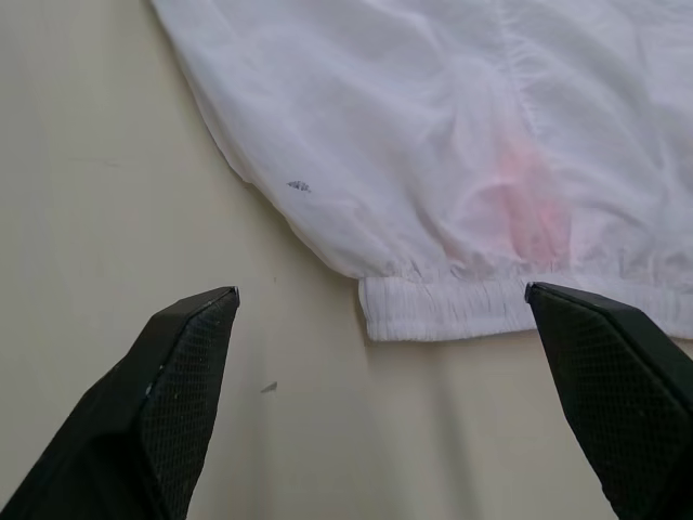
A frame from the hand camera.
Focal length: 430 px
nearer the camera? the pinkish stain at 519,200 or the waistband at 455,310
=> The waistband, by the look of it.
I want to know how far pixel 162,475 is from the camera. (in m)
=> Depth: 0.062 m.
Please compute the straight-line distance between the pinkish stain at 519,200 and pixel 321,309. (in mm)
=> About 109 mm, straight-line.
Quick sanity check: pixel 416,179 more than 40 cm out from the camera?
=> No.
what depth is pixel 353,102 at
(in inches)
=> I'd estimate 7.6 in.
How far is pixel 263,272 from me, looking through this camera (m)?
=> Its depth is about 0.168 m.
